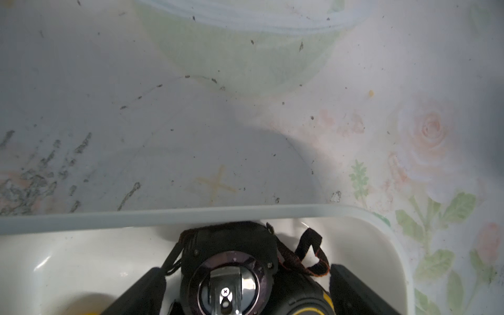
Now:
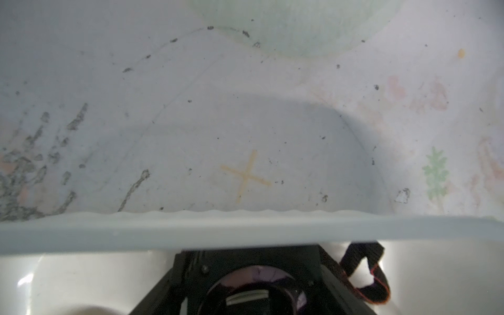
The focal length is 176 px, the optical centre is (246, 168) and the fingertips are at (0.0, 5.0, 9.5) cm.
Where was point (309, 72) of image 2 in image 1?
[262, 108]
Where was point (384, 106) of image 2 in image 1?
[318, 131]
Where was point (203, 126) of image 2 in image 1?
[183, 148]
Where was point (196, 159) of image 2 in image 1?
[177, 173]
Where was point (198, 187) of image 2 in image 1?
[178, 194]
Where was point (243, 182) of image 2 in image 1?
[214, 190]
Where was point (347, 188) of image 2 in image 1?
[294, 192]
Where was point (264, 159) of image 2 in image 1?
[230, 172]
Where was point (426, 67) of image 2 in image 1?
[347, 103]
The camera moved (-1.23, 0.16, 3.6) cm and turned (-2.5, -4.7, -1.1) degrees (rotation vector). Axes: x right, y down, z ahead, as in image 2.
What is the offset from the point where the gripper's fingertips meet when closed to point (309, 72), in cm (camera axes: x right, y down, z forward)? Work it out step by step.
Match in image 1: (262, 108)
Lens distortion: small
Corrected for the turn = (262, 108) rotated by (2.5, 4.7, 1.1) degrees = (278, 99)
Disparity in x = 278 - 309 = -31 px
Pixels from centre = 278 - 246 = 32 px
Depth = (focal length * move right - pixels from centre * move ahead) / disparity = (176 * (-1.23) - 32 * 3.6) / (-31) = (-216.48 - 115.2) / (-31) = -331.68 / (-31) = 10.7 cm
Right of the camera ≈ 3.8 cm
Down from the camera ≈ -5.5 cm
From the fingertips = (right, down, depth) - fingertips = (3.8, -5.5, 10.7) - (0.0, 5.0, 9.5) = (3.8, -10.5, 1.2) cm
Is that point where the fingertips would close? no
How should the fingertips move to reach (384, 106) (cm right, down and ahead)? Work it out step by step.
Match in image 1: (318, 131)
Lens distortion: small
Corrected for the turn = (318, 131) rotated by (2.5, 4.7, 1.1) degrees = (337, 123)
Disparity in x = 337 - 384 = -47 px
Pixels from centre = 337 - 246 = 91 px
Depth = (focal length * move right - pixels from centre * move ahead) / disparity = (176 * (-1.23) - 91 * 3.6) / (-47) = (-216.48 - 327.6) / (-47) = -544.08 / (-47) = 11.6 cm
Right of the camera ≈ 9.1 cm
Down from the camera ≈ -3.9 cm
From the fingertips = (right, down, depth) - fingertips = (9.1, -3.9, 11.6) - (0.0, 5.0, 9.5) = (9.1, -8.9, 2.1) cm
Is that point where the fingertips would close? no
